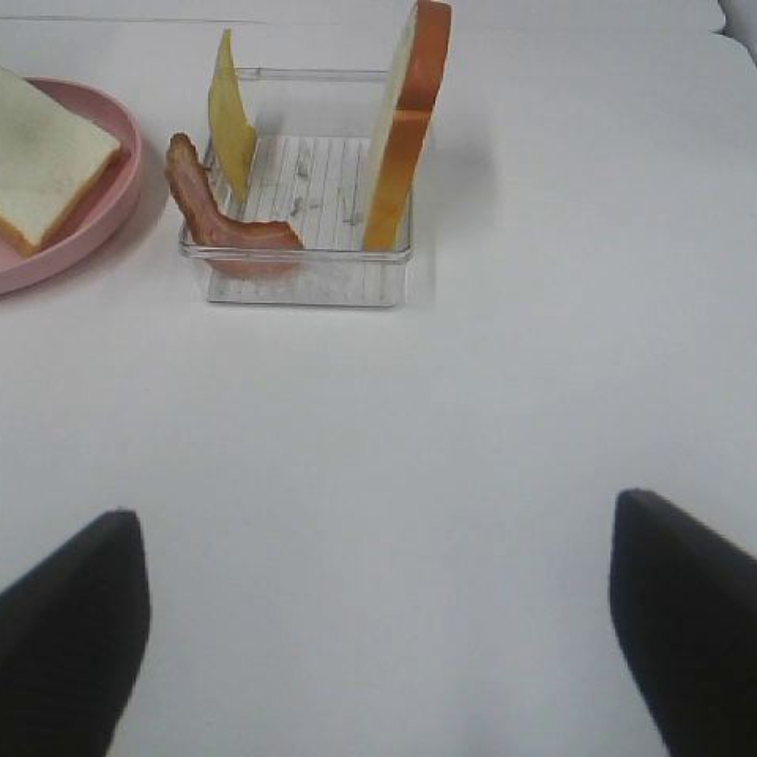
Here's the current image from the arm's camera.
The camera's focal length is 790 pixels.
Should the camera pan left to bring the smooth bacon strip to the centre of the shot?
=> yes
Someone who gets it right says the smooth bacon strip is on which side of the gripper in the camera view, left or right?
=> left
